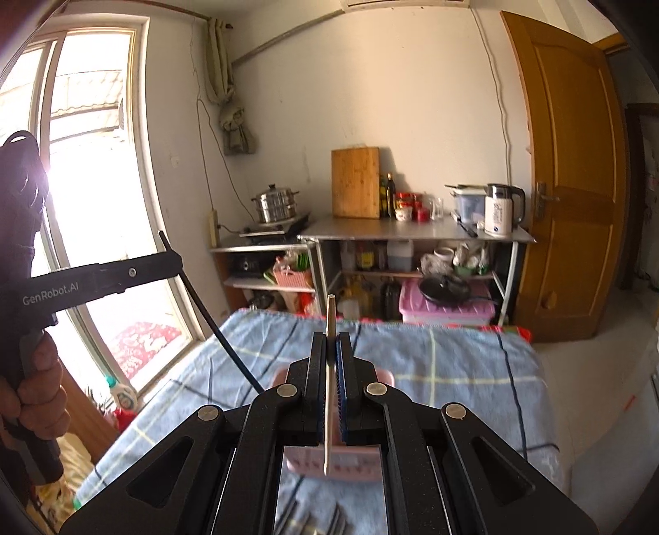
How far off is the spot at (x=170, y=267) from whoever took this picture? Tell me briefly.
The range from the camera to the spot at (x=170, y=267) is 149 millimeters.
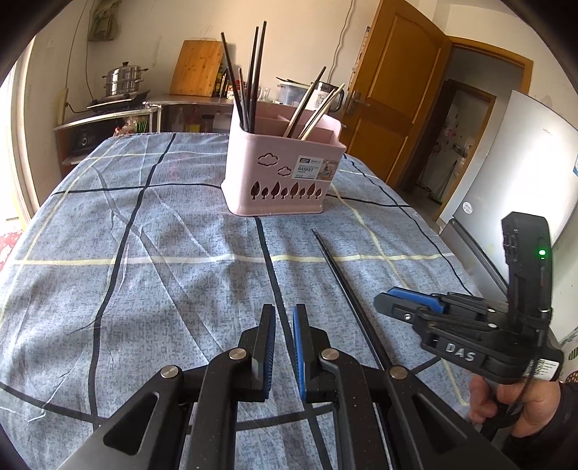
How far off is the spot at (x=175, y=184) from whoever took this picture? Tell me briefly.
The range from the camera to the spot at (x=175, y=184) is 294 millimeters.
